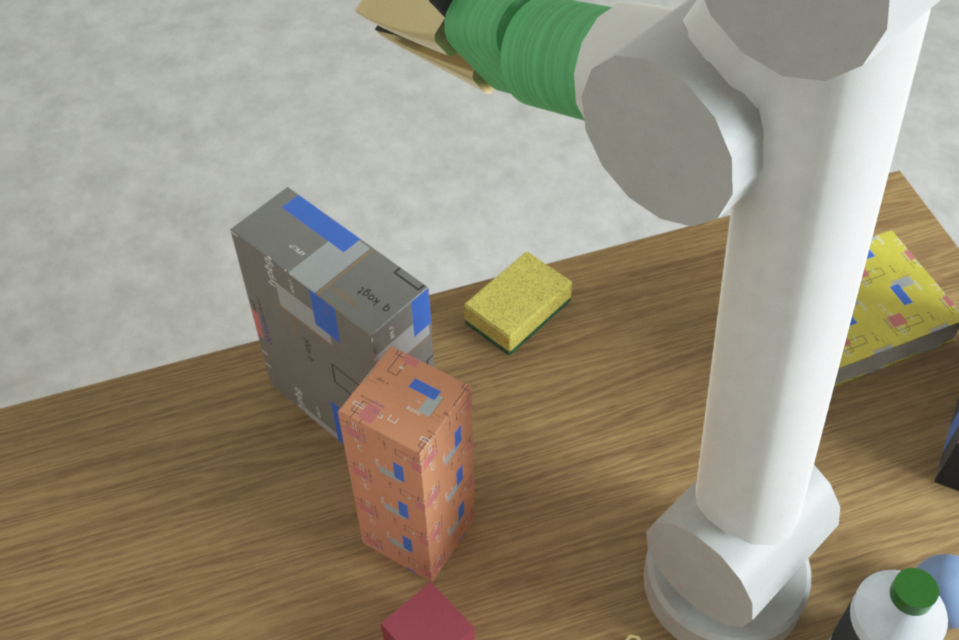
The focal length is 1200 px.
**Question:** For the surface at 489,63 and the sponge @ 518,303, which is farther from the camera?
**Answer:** The sponge @ 518,303

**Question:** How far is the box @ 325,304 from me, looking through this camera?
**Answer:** 87.6cm

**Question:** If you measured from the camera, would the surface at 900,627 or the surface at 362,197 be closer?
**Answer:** The surface at 900,627

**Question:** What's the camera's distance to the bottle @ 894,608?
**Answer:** 82.8cm

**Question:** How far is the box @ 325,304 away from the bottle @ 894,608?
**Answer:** 45.5cm

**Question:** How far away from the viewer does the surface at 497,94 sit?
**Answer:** 247.1cm

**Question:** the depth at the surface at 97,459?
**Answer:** 103.9cm

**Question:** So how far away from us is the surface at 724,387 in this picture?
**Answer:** 72.8cm

